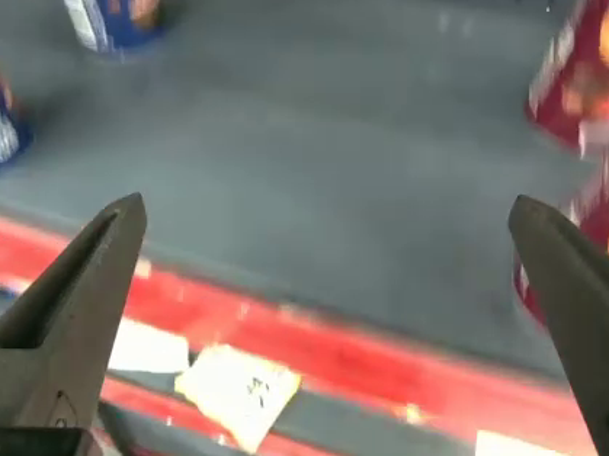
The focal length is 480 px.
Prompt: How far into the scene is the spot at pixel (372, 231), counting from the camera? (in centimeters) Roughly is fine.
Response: ~25 cm

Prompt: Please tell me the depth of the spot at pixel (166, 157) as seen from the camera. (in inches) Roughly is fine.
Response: ~11 in

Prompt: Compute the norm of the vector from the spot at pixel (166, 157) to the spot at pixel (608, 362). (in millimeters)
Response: ~244 mm

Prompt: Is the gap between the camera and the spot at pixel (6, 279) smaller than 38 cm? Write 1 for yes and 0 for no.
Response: 1

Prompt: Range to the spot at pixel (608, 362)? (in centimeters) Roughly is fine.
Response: ~9 cm

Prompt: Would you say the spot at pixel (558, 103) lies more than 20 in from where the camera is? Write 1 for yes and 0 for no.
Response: 0

